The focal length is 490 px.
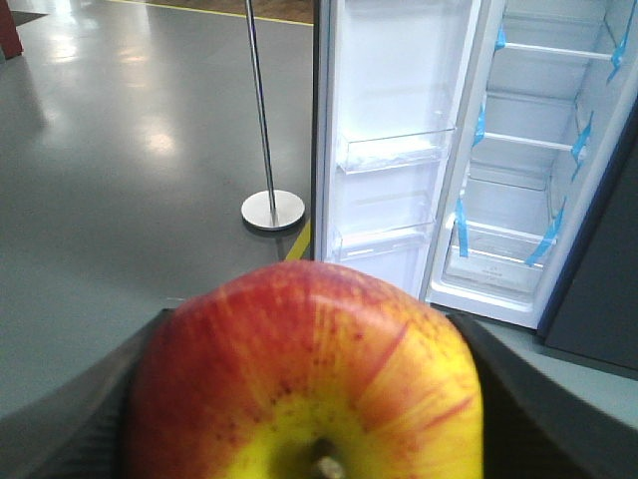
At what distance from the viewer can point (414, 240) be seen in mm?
1396

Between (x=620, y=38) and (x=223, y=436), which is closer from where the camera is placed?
(x=223, y=436)

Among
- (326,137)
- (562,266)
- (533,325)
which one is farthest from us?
(533,325)

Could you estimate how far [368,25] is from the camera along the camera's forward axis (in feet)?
3.290

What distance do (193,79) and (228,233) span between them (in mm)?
1725

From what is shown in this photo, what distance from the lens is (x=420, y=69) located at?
110.0 centimetres

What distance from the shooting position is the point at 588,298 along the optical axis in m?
1.381

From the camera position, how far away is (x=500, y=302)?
5.325ft

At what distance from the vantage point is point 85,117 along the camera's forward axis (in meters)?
2.877

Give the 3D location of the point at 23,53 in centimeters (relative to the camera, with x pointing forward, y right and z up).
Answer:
(366.8, -217.0, 126.3)

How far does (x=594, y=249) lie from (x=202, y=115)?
227.1cm

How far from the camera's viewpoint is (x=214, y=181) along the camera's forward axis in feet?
7.761

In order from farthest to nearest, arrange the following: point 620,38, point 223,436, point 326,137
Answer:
1. point 620,38
2. point 326,137
3. point 223,436

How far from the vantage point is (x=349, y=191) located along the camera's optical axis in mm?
1235

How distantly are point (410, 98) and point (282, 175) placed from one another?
1.339m

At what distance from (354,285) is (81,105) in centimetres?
331.8

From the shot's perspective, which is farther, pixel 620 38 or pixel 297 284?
pixel 620 38

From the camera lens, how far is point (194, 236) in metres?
2.029

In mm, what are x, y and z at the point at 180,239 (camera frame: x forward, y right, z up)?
(2005, -554, -65)

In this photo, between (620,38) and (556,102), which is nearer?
(620,38)

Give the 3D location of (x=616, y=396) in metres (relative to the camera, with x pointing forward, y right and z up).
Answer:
(1.452, 0.878, -0.506)

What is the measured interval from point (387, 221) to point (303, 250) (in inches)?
26.16

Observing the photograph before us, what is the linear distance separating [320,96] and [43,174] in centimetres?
185.2
